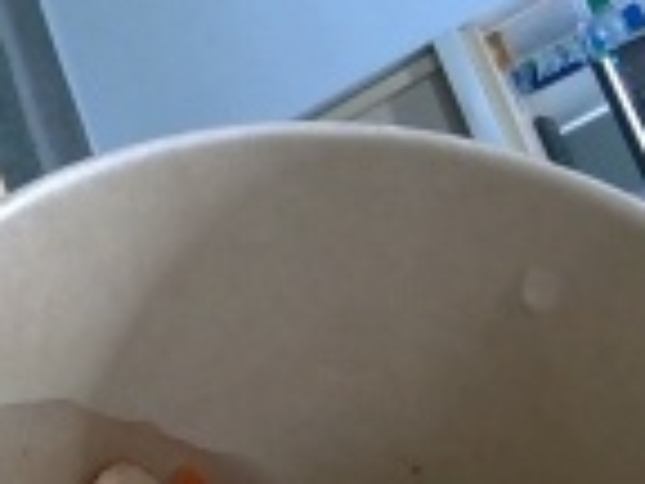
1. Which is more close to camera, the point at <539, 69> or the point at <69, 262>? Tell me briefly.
The point at <69, 262> is the nearer one.
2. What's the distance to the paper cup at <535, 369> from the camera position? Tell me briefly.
Around 0.102 m.
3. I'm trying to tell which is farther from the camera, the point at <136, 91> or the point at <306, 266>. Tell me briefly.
Probably the point at <136, 91>.
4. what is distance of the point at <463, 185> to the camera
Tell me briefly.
Looks like 0.099 m.
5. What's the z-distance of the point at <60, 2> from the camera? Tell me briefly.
I'd say 1.696 m.
